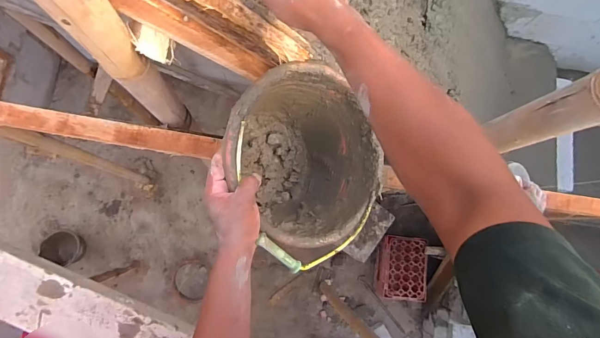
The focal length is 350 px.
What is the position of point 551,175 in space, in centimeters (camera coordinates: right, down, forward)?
(124.5, 3.3, 174.2)

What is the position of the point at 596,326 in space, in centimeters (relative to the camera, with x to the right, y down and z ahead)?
(17.6, 9.3, 20.9)

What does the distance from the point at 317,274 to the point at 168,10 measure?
8.737ft

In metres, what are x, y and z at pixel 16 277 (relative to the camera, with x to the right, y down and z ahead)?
(-0.581, 0.221, 0.720)

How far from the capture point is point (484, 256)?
0.865ft

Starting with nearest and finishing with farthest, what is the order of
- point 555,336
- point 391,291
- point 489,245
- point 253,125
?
point 555,336, point 489,245, point 253,125, point 391,291

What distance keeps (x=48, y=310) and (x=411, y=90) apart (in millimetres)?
811

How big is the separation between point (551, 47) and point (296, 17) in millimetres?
2135

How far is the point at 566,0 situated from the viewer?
5.617 ft

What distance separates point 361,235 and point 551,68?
1583 mm

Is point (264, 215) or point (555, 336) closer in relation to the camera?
point (555, 336)

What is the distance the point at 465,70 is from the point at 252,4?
0.98 m

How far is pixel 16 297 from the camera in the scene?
716 millimetres

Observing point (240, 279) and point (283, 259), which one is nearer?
point (240, 279)

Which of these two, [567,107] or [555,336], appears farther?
[567,107]

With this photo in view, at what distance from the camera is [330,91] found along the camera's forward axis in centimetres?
62.1

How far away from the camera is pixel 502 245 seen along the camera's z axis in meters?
0.26

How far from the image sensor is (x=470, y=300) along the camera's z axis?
270 mm

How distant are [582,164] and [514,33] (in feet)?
2.44

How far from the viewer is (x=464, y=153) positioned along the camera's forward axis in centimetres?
30.3

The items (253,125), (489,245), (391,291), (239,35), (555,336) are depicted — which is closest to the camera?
(555,336)

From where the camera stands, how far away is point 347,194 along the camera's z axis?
2.062 feet

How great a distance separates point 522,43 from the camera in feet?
6.15
